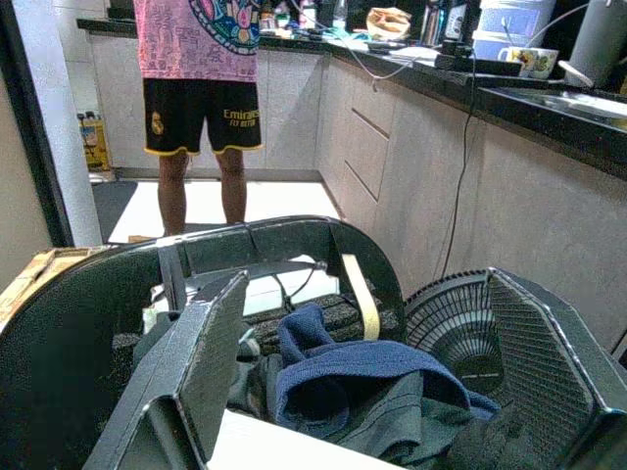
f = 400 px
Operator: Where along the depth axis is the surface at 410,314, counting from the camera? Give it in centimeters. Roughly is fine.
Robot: About 60 cm from the camera.
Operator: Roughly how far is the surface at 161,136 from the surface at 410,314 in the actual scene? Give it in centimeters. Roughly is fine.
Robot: Somewhere around 88 cm.
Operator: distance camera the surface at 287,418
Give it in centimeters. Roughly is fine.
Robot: I'd say 20 cm.
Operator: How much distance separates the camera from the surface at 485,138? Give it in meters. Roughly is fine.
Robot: It's 0.84 m away.
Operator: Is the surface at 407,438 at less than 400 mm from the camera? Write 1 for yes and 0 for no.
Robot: 1
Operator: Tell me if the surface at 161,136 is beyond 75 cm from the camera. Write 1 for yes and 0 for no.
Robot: 1
